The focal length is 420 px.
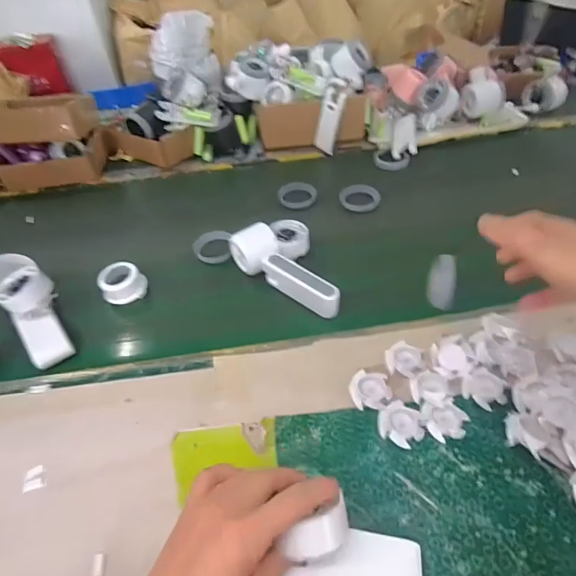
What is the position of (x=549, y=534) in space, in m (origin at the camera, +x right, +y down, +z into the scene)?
(0.203, 0.191, 0.323)

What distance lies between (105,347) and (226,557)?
1.108 ft

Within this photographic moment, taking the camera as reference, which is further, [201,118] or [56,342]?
[201,118]

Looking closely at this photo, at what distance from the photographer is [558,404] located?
0.364 metres

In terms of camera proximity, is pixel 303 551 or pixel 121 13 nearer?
pixel 303 551

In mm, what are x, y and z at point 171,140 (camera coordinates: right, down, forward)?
(-204, -259, 732)

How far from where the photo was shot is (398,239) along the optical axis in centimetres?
63.3

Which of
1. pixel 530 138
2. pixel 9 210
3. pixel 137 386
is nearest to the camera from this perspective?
pixel 137 386

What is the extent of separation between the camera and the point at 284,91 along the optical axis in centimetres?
73.1

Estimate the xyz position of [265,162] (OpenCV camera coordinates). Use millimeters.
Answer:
(-41, -227, 753)

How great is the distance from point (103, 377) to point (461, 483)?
364 millimetres

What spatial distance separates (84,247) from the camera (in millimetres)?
710

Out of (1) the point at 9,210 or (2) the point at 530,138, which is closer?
(1) the point at 9,210

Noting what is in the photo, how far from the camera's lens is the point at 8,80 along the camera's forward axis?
2093mm

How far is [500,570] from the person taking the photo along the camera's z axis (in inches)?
12.23

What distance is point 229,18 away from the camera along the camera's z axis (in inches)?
87.45

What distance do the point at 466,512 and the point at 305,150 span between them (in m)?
0.616

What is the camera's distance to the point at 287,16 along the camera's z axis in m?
2.439

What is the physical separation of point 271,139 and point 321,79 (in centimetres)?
13.6

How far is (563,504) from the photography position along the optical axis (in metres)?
0.336

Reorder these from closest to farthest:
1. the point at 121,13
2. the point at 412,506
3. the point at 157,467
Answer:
the point at 412,506 → the point at 157,467 → the point at 121,13

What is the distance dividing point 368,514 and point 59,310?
16.77 inches

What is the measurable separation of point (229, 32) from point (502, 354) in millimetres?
2332
